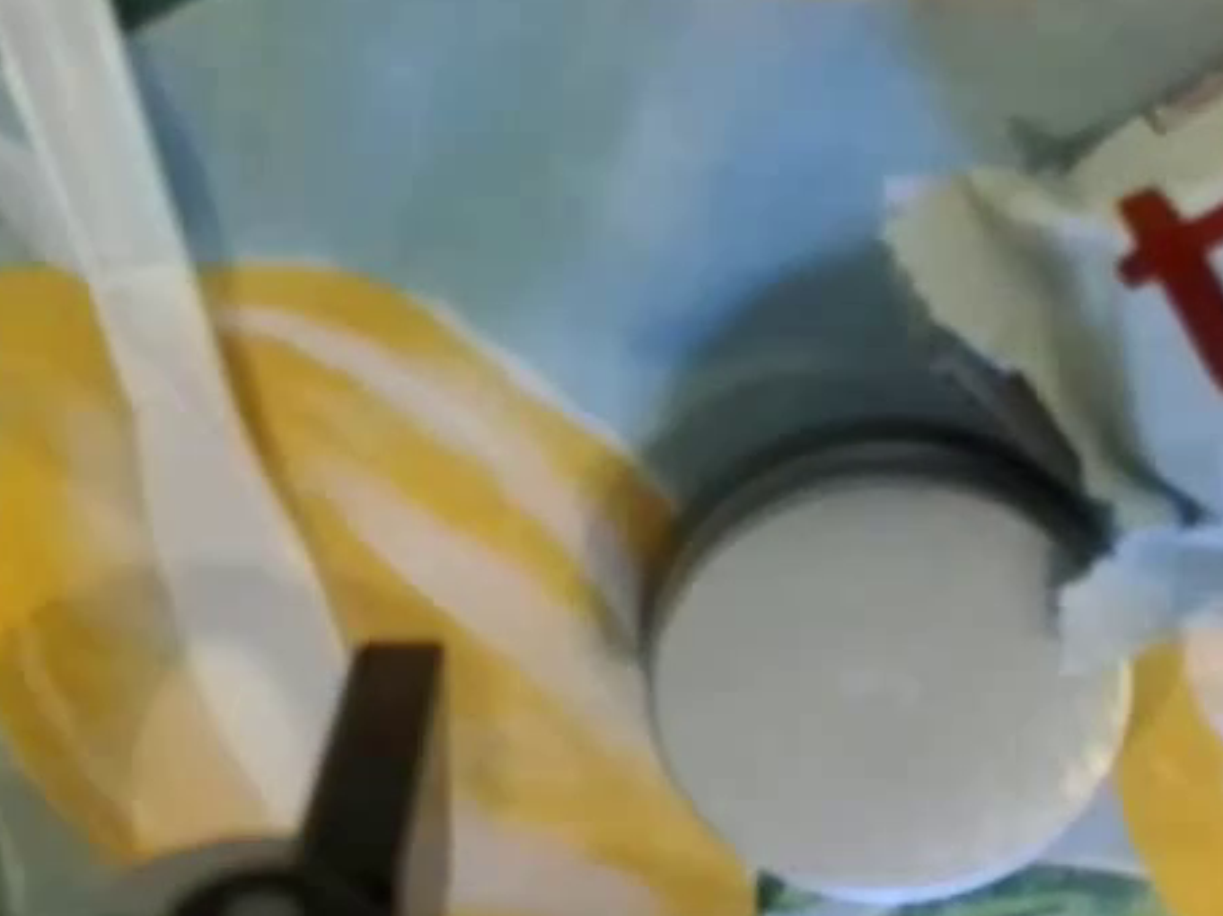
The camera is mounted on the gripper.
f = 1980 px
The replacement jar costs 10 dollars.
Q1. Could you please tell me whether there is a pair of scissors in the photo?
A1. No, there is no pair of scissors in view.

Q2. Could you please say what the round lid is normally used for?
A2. It is normally used to close a container and keep its contents inside.

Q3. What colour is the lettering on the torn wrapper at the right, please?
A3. Red

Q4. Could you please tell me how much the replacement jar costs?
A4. 10 dollars

Q5. In the real world, how wide is the round white lid near (887, 680) (inches)? Digits only.
A5. 1.5

